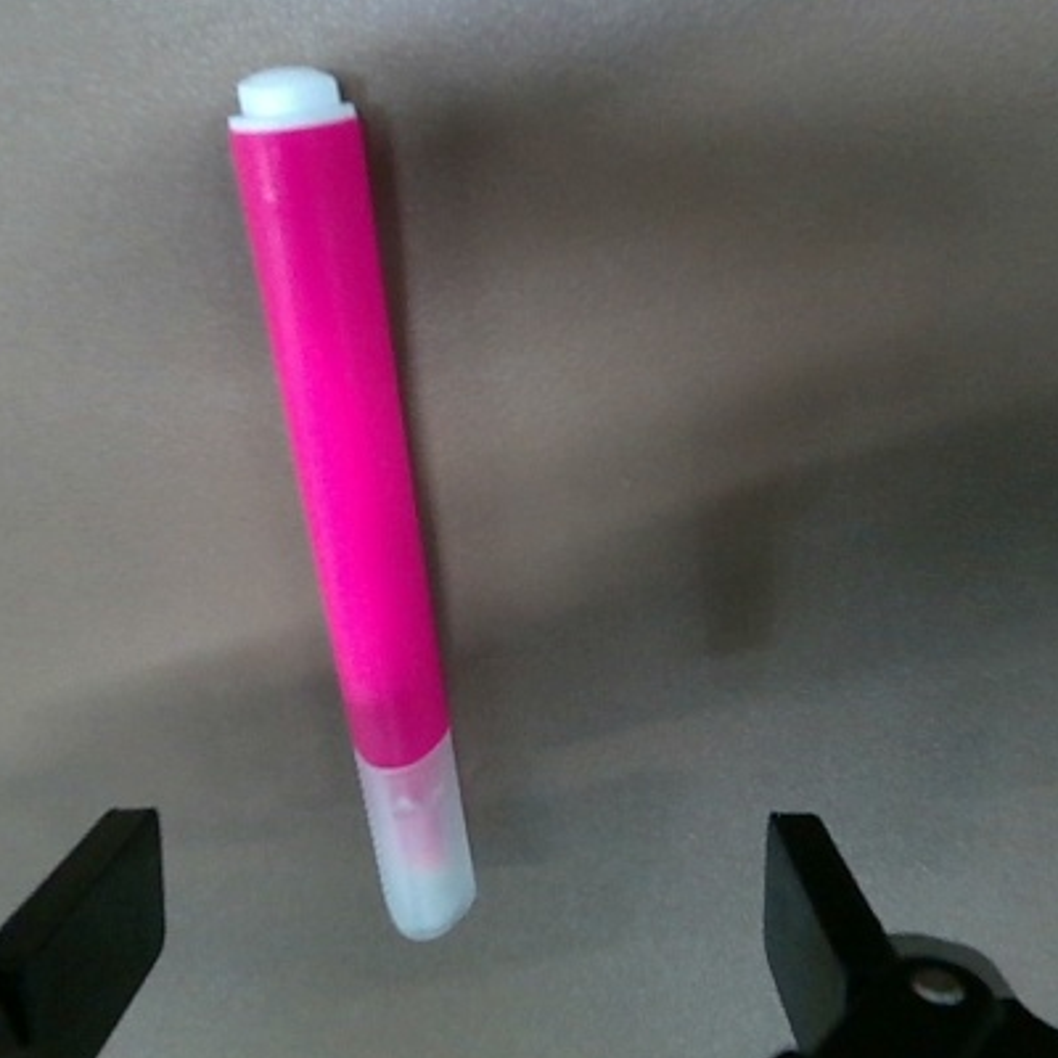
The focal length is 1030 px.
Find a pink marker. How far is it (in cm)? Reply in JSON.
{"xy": [297, 146], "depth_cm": 11.8}
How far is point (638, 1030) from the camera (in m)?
0.190
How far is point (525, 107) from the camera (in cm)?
12.6
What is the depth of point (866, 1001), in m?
0.103
